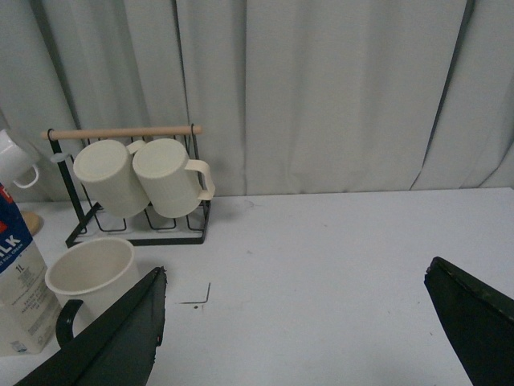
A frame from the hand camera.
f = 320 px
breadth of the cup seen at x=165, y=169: 8.8 centimetres
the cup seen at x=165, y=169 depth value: 42.5 centimetres
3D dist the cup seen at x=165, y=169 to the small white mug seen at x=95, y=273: 15.7 centimetres
